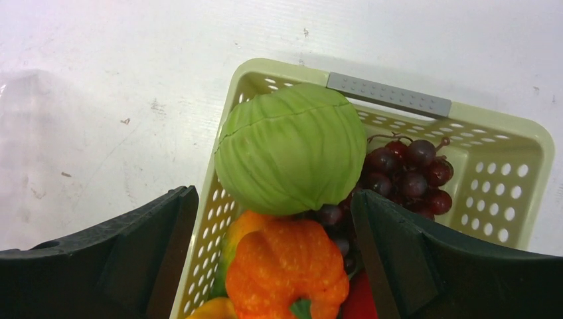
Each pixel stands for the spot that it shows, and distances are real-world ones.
Straight-line distance, point (x=240, y=286) to point (x=348, y=165): 3.9 inches.
In terms of distance to the camera, between point (x=239, y=221) and point (x=240, y=286) the larger belongs to point (x=239, y=221).
Judging by eye, point (x=348, y=165) is 6.5 inches from the camera.
Seen from the camera, point (x=366, y=68) lies at a depth of 10.6 inches.
The camera depth at point (x=210, y=180) is 8.1 inches.
The camera sees point (x=36, y=215) at a depth of 12.6 inches.
Looking through the camera, point (x=268, y=248) is about 7.0 inches away.
